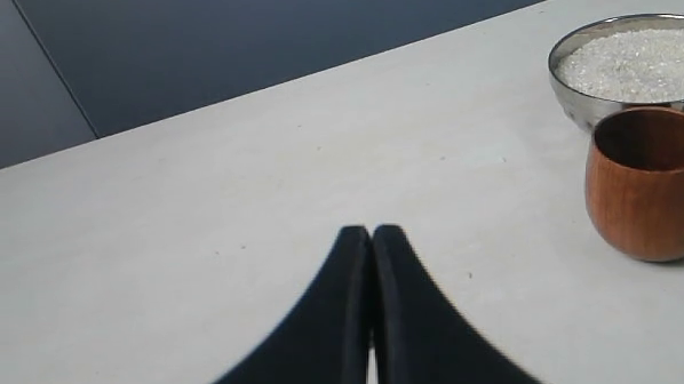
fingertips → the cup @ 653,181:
24.2 cm
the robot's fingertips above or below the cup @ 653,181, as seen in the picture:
below
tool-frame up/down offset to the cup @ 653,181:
down by 6.7 cm
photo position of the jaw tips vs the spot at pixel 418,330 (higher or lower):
higher
